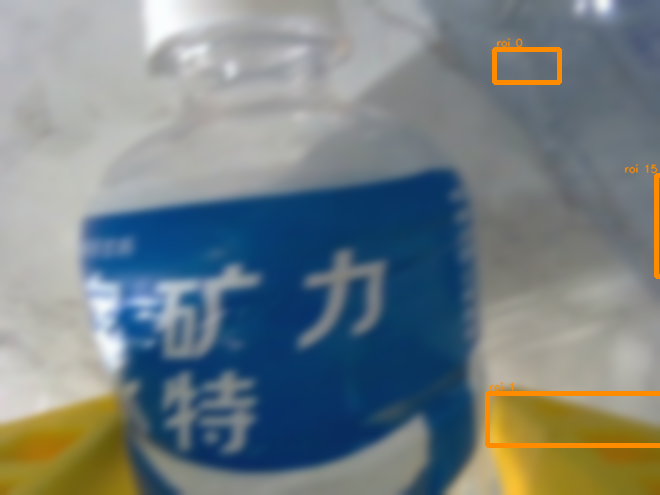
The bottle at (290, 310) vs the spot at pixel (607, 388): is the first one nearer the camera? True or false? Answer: True
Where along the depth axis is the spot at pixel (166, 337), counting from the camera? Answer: 5.8 cm
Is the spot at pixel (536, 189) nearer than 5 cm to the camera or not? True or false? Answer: False
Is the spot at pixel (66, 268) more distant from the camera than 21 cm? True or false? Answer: False
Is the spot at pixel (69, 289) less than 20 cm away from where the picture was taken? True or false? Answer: True
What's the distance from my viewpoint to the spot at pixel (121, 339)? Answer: 6.1 cm
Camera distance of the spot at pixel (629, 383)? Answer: 11.2 cm
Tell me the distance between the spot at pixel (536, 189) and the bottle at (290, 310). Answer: 7.6 cm
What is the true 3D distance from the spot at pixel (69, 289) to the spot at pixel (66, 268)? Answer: 0.6 cm
